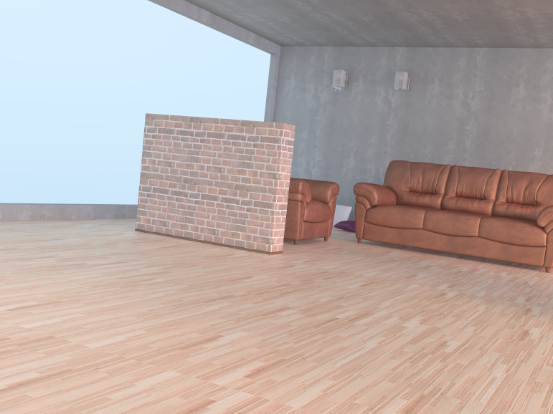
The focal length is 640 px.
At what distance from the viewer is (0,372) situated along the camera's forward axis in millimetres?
1873

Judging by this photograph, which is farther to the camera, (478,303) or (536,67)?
(536,67)

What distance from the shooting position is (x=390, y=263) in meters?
5.36

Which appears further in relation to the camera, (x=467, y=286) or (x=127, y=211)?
(x=127, y=211)

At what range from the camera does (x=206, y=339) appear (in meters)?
2.43

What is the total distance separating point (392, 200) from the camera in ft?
23.4

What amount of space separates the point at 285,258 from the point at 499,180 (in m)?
3.09

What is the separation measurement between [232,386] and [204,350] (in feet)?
1.22

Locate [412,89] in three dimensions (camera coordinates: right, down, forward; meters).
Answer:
(1.78, -1.54, 8.29)

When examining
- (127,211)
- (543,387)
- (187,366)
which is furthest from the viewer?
(127,211)

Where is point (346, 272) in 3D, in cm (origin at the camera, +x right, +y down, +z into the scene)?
(50, 47, 456)

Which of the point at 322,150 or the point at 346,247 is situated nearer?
the point at 346,247

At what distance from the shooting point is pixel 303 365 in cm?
222

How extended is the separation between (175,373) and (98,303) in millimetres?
975

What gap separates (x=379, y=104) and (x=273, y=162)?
382 centimetres

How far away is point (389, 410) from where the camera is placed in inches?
73.1

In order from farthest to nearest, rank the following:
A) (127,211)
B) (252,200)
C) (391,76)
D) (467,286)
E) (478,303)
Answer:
(391,76) > (127,211) > (252,200) > (467,286) > (478,303)

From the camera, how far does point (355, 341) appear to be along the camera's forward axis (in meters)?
2.63

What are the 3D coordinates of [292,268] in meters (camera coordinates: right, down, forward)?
(0.12, 0.44, 4.47)

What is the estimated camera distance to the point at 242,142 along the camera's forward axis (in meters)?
5.25

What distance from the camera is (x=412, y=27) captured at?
23.9 ft

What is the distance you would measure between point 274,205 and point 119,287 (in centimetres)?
205

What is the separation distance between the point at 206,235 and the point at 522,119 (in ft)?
14.4
